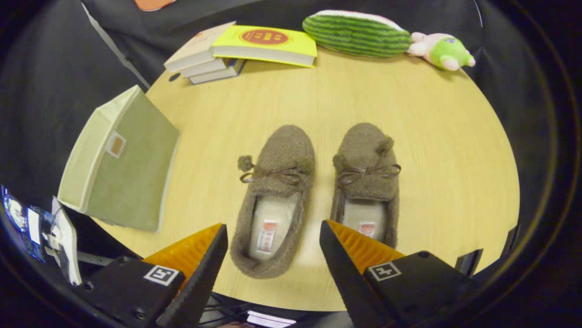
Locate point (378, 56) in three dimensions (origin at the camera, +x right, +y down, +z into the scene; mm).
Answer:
(241, -318, 399)

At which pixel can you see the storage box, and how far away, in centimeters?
(122, 161), 23.1 centimeters

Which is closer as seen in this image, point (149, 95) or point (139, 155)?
point (139, 155)

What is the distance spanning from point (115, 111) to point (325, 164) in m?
0.46

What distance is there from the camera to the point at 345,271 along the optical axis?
0.296 ft

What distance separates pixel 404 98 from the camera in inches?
13.32

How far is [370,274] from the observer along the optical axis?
0.07 m

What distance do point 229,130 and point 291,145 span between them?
190 mm

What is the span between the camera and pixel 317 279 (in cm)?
21.8

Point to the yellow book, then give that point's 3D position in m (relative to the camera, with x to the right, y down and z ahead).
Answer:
(268, 45), at (-0.049, -0.337, 0.396)

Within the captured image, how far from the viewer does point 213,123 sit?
40.2cm

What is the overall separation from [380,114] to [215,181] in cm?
33.5

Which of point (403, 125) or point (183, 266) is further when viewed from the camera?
point (403, 125)

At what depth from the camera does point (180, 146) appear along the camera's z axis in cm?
38.8

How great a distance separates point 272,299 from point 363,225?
0.18m

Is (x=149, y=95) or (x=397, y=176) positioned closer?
(x=397, y=176)

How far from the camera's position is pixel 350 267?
88 mm

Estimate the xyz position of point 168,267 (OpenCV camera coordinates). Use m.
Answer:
(-0.061, 0.064, 0.073)

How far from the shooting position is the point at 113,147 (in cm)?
20.9
